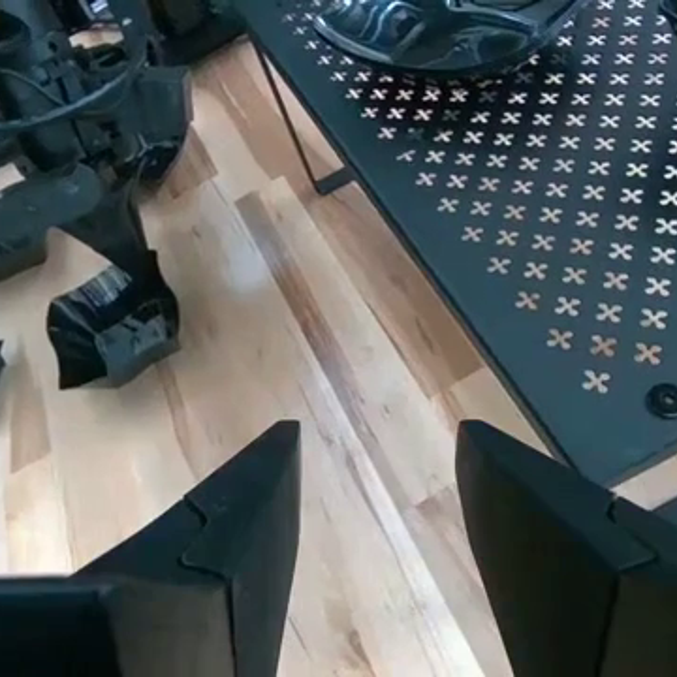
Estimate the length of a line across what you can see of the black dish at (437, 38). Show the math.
True span: about 8.4 cm
Edges: (324, 38), (551, 38)
Span in the image = 551 - 324 = 227 px
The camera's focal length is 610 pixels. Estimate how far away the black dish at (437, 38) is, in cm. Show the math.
Depth = focal length * true span / span in the image = 610 * 8.4 / 227 = 22.6 cm
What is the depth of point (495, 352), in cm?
17.6
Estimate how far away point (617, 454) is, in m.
0.151
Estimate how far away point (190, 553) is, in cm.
6.1
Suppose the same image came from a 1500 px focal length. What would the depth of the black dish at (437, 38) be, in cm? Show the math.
Depth = focal length * true span / span in the image = 1500 * 8.4 / 227 = 55.5 cm
